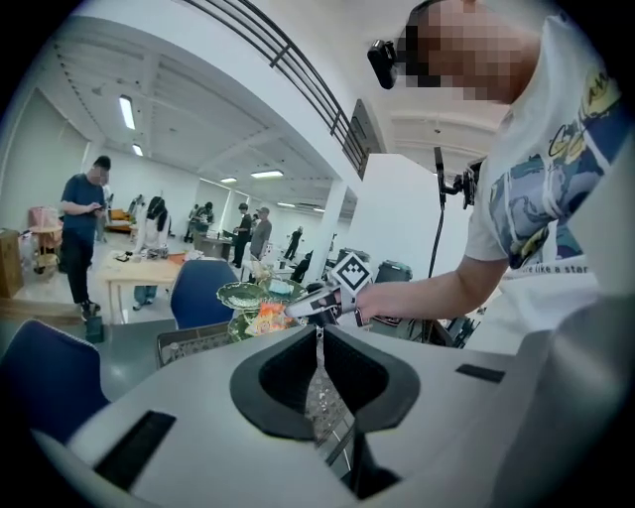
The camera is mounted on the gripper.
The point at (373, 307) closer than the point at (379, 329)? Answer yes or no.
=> Yes.
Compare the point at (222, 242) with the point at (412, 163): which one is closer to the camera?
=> The point at (412, 163).
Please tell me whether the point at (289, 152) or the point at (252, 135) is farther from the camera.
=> The point at (289, 152).
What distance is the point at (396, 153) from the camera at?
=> 5.39 m.
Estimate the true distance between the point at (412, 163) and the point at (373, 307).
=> 3.98 m.
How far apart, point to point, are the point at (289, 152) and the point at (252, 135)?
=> 0.78 m.
